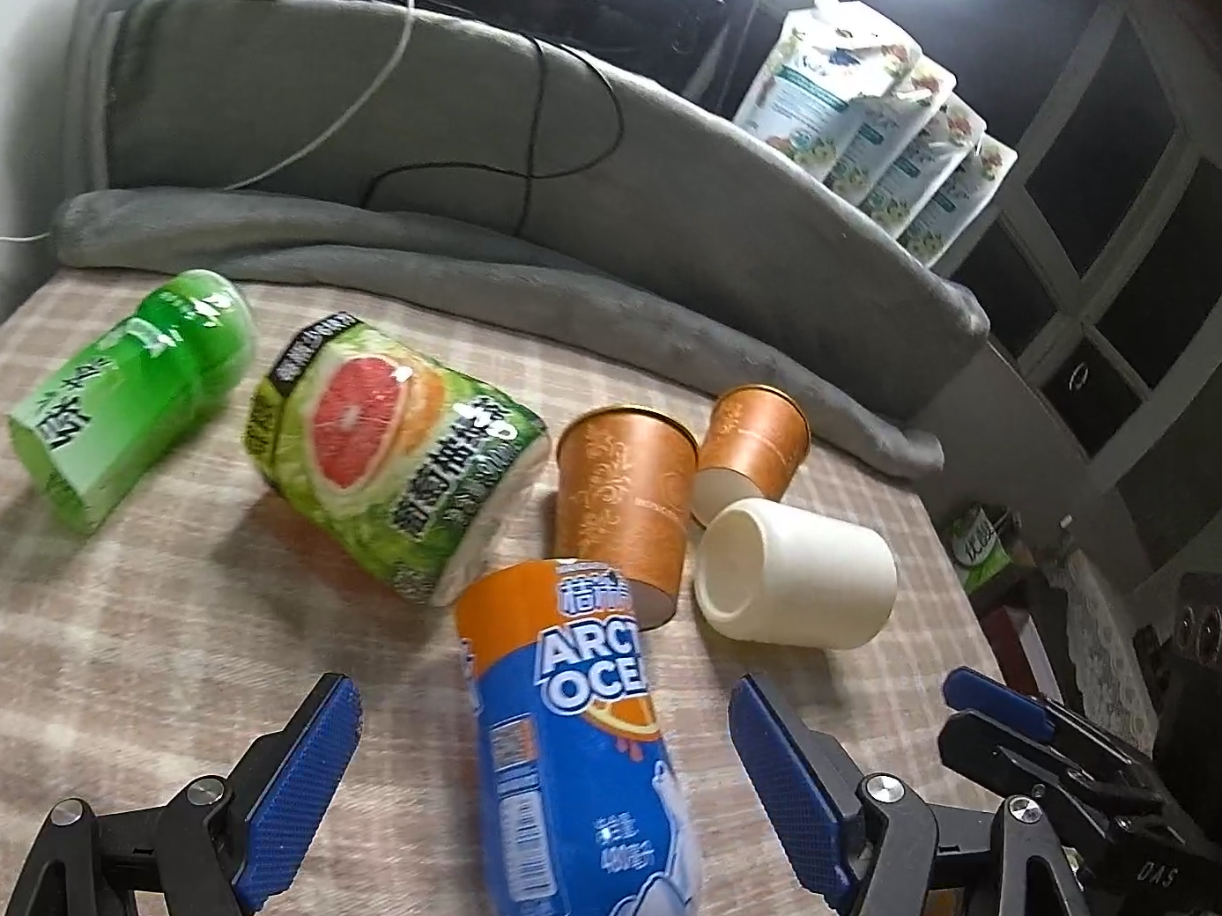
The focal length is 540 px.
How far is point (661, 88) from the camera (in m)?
0.271
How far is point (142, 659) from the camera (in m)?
0.148
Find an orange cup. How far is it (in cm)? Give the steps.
Position in the image: (624, 458)
Edge pixels: (557, 507), (685, 523)
Size in the image = sqrt((685 - 557)^2 + (523 - 507)^2) = 129 px
Actual size: about 5.5 cm
Distance = focal length * actual size / size in the image = 540 * 5.5 / 129 = 23.0 cm
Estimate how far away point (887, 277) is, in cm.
36.7
